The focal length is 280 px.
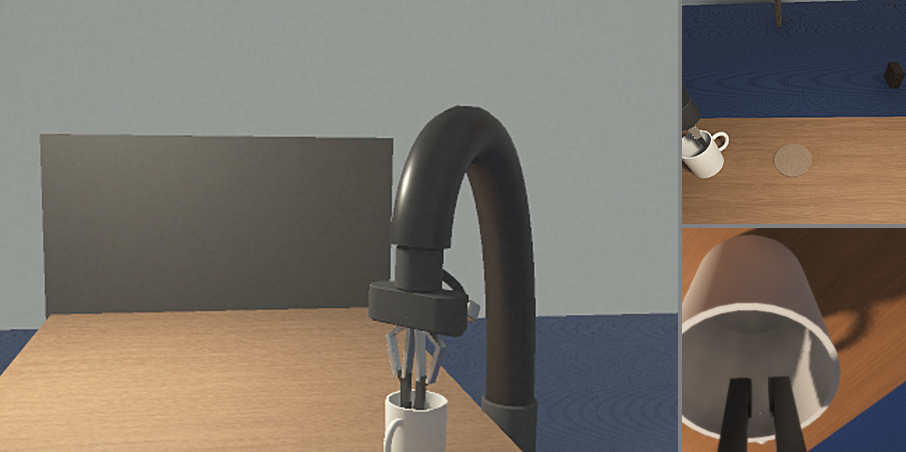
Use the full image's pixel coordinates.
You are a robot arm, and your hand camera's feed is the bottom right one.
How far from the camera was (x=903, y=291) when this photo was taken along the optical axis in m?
0.223

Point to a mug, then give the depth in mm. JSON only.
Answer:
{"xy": [747, 339], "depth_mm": 218}

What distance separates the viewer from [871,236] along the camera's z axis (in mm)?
194

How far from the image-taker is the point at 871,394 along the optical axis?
0.942 ft

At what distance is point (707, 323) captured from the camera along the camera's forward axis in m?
0.200

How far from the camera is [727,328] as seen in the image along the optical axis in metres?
0.219
